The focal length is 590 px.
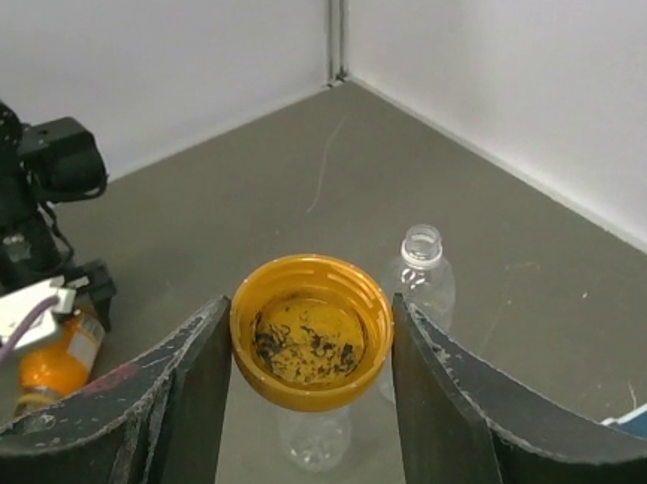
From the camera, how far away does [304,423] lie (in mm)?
499

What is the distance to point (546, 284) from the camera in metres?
0.691

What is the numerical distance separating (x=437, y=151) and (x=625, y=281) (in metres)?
0.326

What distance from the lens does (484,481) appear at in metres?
0.066

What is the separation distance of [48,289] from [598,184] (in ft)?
2.214

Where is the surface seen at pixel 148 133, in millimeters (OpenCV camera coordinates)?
(-279, -173, 931)

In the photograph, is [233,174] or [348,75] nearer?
[233,174]

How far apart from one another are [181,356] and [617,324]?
65.4 centimetres

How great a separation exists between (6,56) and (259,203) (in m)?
0.372

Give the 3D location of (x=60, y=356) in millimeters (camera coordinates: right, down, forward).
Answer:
(-238, 103, 530)

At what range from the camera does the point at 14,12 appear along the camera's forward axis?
2.356 feet

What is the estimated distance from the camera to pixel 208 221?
2.554 ft

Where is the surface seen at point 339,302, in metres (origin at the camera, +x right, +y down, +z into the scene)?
(0.004, 0.015, 0.150)

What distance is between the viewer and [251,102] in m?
1.025

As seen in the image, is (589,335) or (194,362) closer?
(194,362)

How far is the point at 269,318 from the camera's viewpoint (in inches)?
5.82

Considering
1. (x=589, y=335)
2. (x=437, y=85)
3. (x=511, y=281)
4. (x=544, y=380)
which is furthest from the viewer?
(x=437, y=85)

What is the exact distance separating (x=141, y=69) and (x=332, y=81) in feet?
1.224

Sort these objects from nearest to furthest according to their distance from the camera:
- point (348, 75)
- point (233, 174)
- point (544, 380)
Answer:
1. point (544, 380)
2. point (233, 174)
3. point (348, 75)

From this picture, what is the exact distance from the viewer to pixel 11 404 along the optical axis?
58.8 centimetres

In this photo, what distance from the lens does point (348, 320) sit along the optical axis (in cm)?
14.9

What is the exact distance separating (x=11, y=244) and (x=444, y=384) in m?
0.512

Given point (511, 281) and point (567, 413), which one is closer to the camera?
point (567, 413)
